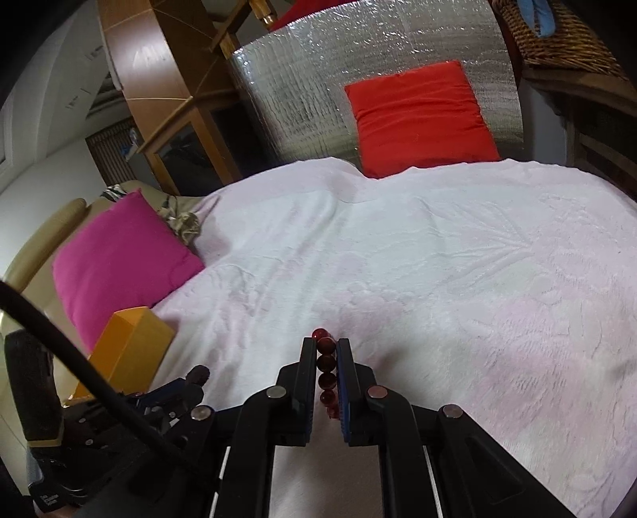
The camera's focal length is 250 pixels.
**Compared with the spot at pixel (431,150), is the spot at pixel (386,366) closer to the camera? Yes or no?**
yes

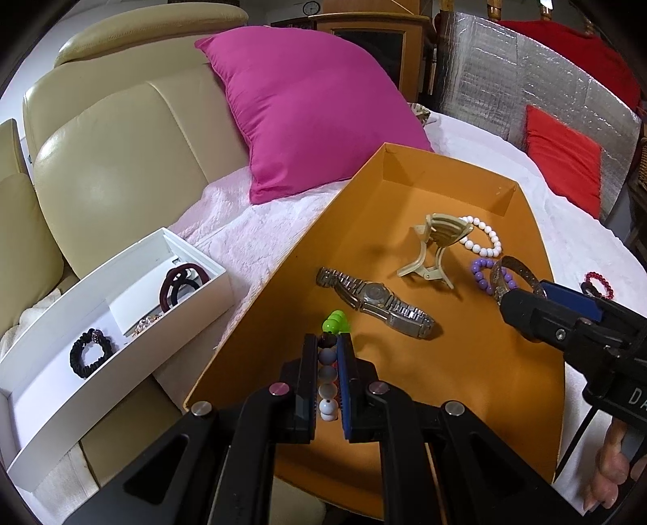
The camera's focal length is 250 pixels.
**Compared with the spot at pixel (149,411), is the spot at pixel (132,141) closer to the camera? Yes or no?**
no

